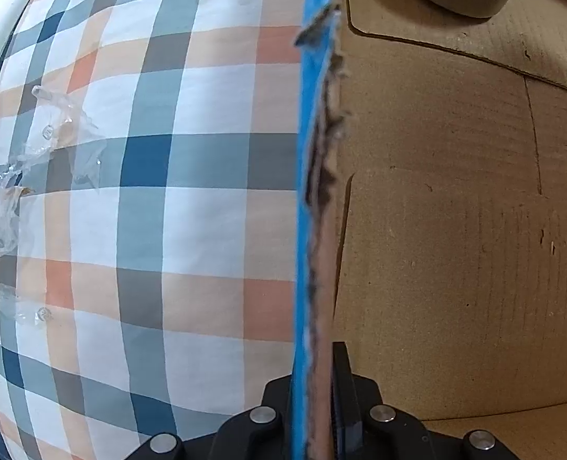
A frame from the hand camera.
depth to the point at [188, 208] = 16.4 cm
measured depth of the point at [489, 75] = 14.7 cm
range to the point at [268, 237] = 15.7 cm
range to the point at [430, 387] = 13.4 cm
